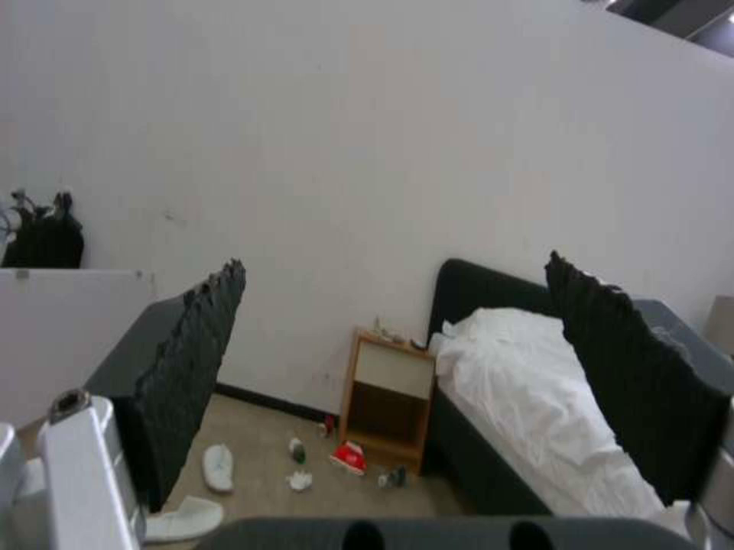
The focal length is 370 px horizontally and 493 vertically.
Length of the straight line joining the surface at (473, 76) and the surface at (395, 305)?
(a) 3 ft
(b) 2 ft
a
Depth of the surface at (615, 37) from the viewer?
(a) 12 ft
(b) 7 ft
b
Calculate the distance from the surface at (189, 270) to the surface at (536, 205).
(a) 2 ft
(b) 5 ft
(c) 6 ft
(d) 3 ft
c
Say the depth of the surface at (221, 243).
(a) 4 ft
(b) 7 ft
b
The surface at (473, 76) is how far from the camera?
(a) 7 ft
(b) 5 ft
a
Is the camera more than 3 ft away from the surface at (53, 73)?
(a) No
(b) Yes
b
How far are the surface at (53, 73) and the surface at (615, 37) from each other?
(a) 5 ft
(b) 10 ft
b
